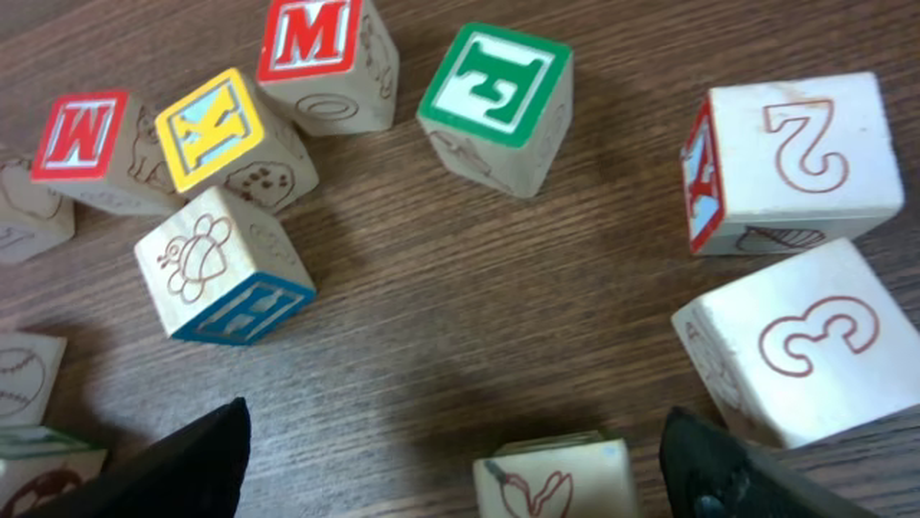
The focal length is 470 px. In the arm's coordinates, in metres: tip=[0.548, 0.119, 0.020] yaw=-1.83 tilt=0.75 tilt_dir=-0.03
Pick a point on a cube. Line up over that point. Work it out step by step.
Cube: pixel (794, 186)
Spot straight below the gripper: (479, 422)
Gap right in the picture ≈ 0.070 m
Gap up in the picture ≈ 0.048 m
Picture right, in the arm's axes = (cos(yaw), sin(yaw)) = (cos(-1.83), sin(-1.83)) = (-0.256, -0.967)
Picture up, in the arm's axes = (-sin(yaw), cos(yaw)) = (0.967, -0.256)
Move = gap right × picture right + gap up × picture up = 0.070 × (-0.256, -0.967) + 0.048 × (0.967, -0.256) = (0.028, -0.080) m
New position = tip + move = (0.548, 0.119) + (0.028, -0.080) = (0.576, 0.039) m
Distance to move = √(0.028² + (-0.080)²) = 0.085 m
Lined up already (within 0.02 m)? 0.085 ≥ 0.02, so no
